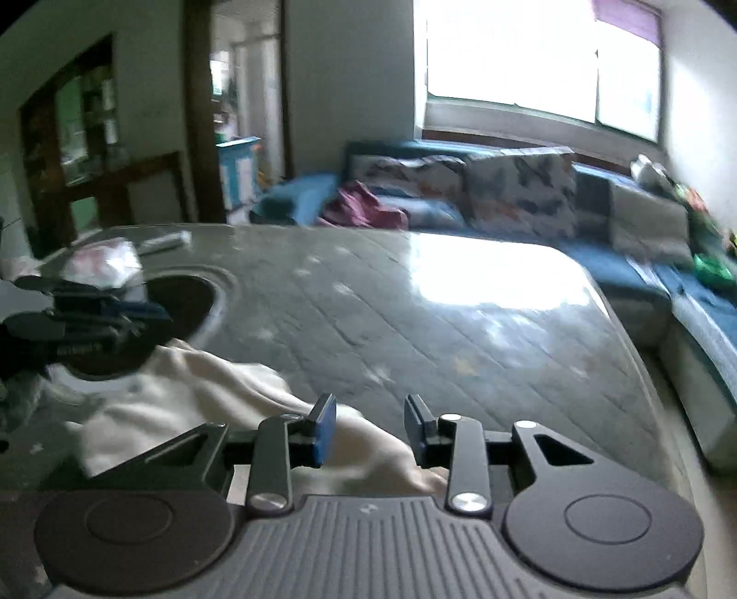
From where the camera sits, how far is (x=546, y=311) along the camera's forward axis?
38.0cm

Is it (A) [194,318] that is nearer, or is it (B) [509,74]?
(A) [194,318]

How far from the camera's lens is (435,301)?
15.79 inches

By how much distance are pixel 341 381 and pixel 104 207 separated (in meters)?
3.074

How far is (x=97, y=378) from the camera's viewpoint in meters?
0.287

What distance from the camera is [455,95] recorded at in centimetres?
211.9

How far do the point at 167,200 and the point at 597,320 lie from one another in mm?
2697

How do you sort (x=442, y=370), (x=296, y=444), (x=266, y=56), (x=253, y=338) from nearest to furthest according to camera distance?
(x=296, y=444) < (x=442, y=370) < (x=253, y=338) < (x=266, y=56)

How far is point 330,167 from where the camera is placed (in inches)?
75.44

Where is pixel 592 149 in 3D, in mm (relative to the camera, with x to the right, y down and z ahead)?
(1673, -1293, 1927)

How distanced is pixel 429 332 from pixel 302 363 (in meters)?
0.132

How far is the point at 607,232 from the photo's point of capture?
1544 millimetres

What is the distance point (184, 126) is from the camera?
1.846 metres

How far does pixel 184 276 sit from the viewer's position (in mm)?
479

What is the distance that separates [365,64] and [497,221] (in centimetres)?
117.0

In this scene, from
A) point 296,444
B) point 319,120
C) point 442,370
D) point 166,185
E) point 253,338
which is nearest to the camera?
point 296,444

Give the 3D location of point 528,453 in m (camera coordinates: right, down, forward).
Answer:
(0.038, 0.032, 0.071)

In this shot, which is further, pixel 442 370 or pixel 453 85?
pixel 453 85

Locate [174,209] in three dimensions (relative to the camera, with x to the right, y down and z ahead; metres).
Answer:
(-1.477, -0.841, 2.179)

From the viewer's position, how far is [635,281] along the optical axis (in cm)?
115.4

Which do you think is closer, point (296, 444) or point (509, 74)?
point (296, 444)

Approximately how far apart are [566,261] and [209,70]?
2.590 m

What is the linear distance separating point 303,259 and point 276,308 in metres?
0.135
